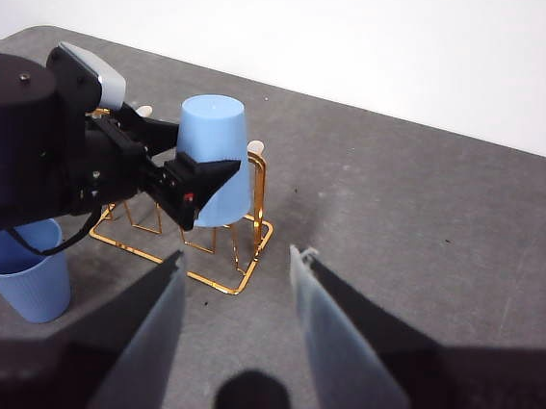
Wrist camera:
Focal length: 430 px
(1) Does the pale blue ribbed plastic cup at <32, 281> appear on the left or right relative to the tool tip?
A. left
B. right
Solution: A
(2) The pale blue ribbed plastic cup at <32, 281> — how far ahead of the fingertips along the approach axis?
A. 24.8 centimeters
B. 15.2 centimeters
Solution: A
